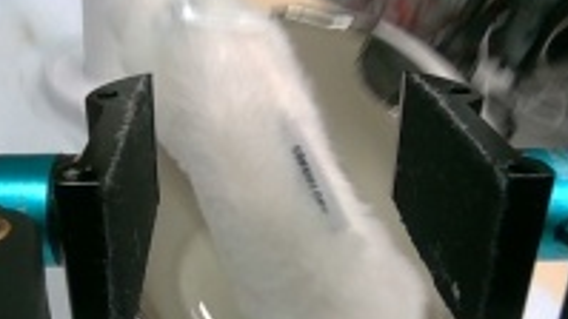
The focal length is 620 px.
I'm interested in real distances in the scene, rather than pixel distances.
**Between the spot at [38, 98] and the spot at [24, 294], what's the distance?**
The spot at [38, 98] and the spot at [24, 294] are 27cm apart.

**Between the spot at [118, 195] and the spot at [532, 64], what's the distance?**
The spot at [118, 195] and the spot at [532, 64] are 156cm apart.

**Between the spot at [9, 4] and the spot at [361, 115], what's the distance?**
The spot at [9, 4] and the spot at [361, 115] are 25cm apart.

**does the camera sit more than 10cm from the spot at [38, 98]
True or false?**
true

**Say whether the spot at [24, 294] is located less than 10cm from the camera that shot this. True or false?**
true

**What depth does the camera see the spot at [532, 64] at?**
The z-distance from the camera to the spot at [532, 64] is 150cm.

